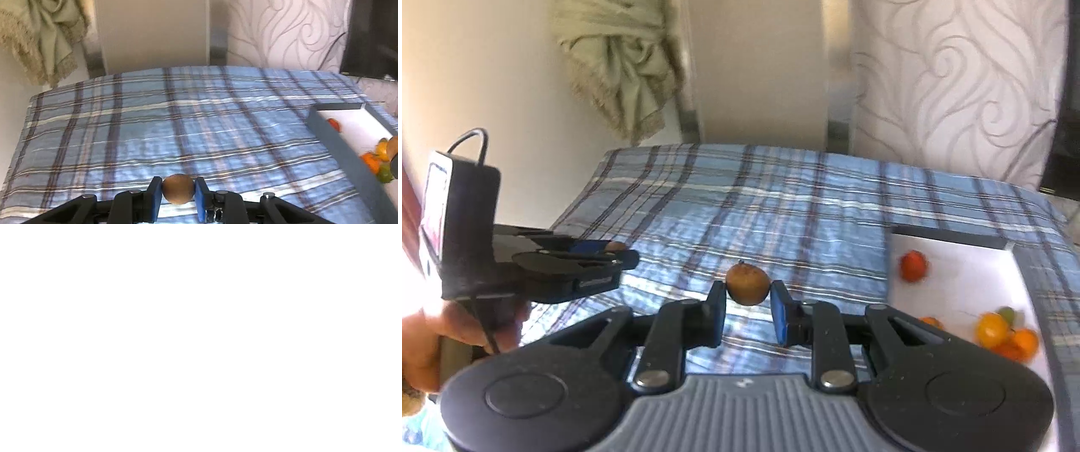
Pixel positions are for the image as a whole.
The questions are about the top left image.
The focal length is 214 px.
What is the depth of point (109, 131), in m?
0.339
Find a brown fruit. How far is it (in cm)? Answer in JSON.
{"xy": [178, 189], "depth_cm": 14.0}
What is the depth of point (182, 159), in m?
0.287
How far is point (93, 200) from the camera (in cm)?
9.3
